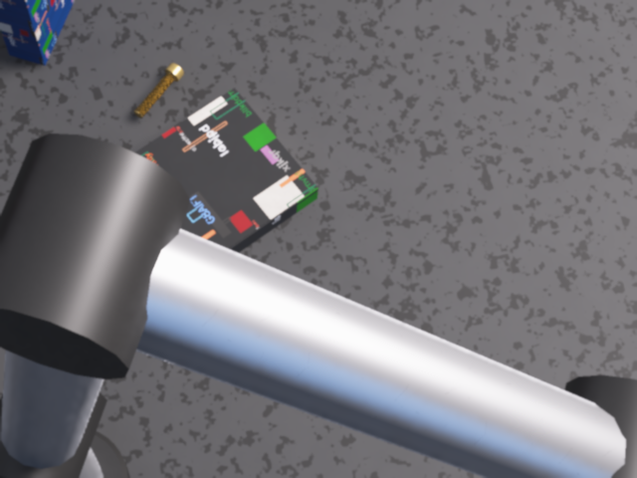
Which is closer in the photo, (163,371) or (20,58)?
(163,371)

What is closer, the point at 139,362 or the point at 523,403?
the point at 523,403

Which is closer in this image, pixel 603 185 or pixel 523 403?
pixel 523 403

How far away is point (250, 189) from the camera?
1144 millimetres

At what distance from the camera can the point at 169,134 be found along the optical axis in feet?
3.81

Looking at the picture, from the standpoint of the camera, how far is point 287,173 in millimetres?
1151

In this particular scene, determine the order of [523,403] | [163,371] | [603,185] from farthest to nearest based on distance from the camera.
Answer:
[603,185] > [163,371] > [523,403]

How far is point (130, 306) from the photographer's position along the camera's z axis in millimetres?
501

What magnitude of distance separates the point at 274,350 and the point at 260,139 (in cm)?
63.6

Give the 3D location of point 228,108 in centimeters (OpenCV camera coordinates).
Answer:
(-8.1, -11.7, 117.3)

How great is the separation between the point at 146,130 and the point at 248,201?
0.408 feet

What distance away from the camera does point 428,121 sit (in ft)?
3.95

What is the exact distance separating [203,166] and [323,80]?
0.15 meters

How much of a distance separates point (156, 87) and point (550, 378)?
1.432ft

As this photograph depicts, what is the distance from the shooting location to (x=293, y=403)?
1.856 feet

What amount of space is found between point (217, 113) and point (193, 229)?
114 millimetres

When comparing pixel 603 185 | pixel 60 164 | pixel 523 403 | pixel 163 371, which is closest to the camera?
pixel 60 164

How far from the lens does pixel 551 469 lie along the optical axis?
618 mm

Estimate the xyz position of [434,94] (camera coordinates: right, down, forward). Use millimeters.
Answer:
(107, -134, 1214)

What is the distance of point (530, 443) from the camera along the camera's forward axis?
1.996ft

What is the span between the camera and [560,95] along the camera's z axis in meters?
1.22

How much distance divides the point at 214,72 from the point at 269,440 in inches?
13.79

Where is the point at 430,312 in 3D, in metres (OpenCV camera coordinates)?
(0.097, 0.063, 1.132)
